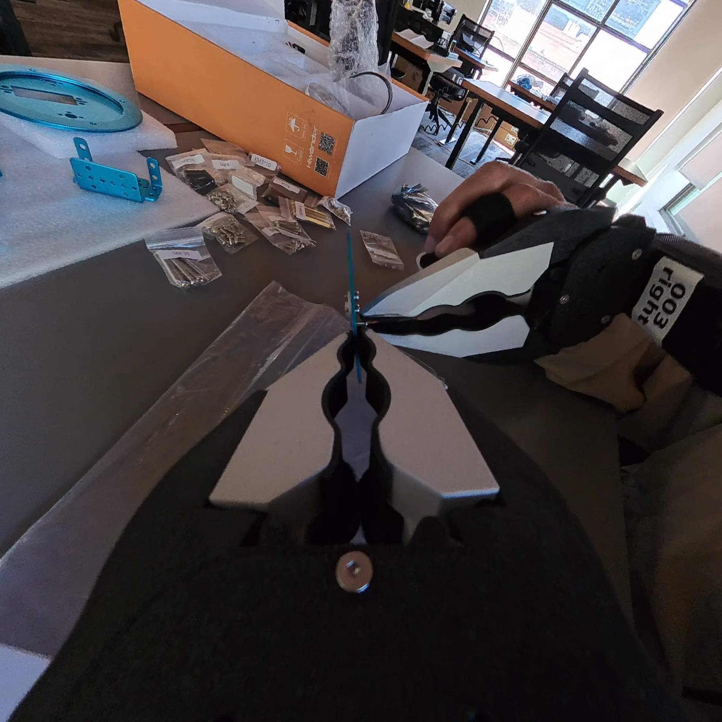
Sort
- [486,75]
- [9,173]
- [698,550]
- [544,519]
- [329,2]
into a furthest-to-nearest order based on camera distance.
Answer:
[486,75] → [329,2] → [9,173] → [698,550] → [544,519]

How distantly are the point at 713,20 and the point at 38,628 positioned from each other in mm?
6557

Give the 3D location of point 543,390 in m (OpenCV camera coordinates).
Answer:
(0.181, 0.030, 0.299)

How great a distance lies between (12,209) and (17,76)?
18.0 centimetres

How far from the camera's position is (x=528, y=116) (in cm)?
171.4

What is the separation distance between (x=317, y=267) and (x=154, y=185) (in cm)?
16.0

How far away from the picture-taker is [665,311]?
0.513 ft

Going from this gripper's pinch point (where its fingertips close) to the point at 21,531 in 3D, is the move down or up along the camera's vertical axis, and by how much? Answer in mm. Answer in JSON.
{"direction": "down", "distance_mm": 86}

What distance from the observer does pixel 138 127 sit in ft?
0.984

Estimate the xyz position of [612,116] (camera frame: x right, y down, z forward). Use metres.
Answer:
(1.271, -1.241, 1.534)

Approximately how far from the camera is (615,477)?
0.263m

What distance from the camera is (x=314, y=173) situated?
14.08 inches

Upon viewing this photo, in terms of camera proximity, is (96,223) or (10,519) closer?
(10,519)

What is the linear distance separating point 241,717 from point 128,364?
195 mm

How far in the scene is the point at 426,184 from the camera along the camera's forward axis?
0.522m

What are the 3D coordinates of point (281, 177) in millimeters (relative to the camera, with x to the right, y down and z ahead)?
(-98, -226, 373)

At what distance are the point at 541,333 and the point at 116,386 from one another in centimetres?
25.2

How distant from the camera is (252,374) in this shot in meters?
0.204

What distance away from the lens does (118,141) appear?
28.5cm

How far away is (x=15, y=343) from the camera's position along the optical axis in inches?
6.59

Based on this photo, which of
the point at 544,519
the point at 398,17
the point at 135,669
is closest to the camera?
the point at 135,669

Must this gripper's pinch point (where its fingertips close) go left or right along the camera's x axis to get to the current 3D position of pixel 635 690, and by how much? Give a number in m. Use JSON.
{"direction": "right", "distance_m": 0.036}

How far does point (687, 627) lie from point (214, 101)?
61.6 cm

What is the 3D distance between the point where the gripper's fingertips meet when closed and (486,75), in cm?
613.9

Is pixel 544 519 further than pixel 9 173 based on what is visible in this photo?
No

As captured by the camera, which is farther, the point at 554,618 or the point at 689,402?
the point at 689,402

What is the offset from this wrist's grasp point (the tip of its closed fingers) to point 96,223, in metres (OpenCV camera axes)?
(-0.201, -0.090, 0.078)
